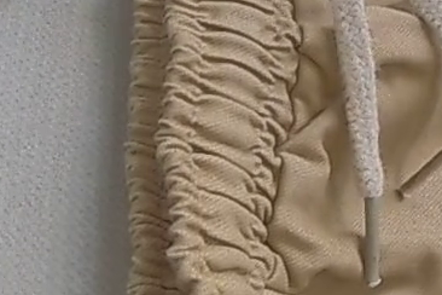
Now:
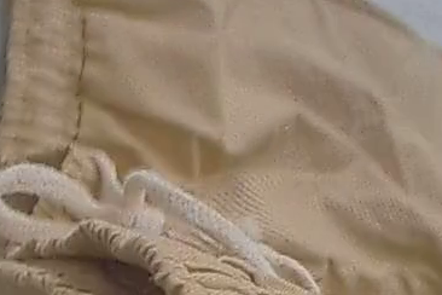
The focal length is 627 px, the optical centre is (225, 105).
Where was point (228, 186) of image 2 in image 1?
out of view
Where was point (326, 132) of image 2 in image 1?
out of view
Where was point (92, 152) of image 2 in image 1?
out of view
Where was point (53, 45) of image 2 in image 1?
out of view
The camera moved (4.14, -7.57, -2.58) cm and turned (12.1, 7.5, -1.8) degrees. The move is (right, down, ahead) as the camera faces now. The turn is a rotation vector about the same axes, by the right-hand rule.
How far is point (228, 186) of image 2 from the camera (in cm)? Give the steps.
In image 1: out of view, so can't triangulate
Estimated depth ≈ 27.0 cm
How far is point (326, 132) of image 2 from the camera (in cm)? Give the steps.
In image 1: out of view, so can't triangulate
Estimated depth ≈ 35.3 cm
